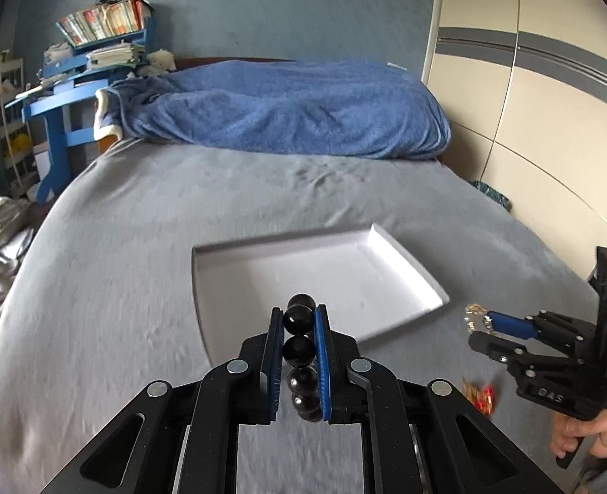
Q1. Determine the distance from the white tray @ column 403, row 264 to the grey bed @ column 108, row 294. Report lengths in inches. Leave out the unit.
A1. 16.6

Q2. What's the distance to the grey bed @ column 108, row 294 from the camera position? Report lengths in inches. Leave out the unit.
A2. 10.7

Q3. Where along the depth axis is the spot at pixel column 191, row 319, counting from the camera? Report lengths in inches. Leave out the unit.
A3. 10.8

